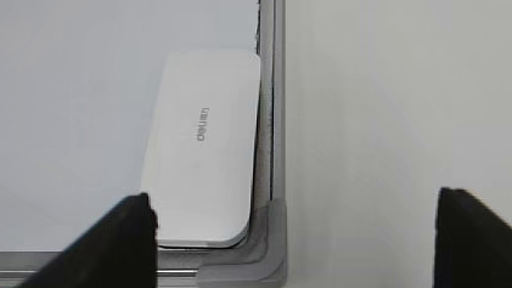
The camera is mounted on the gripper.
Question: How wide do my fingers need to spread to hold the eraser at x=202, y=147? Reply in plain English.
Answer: The breadth of the eraser at x=202, y=147 is about 6.2 centimeters.

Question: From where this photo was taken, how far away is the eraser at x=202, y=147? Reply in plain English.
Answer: The distance from the camera to the eraser at x=202, y=147 is 35.2 centimeters.

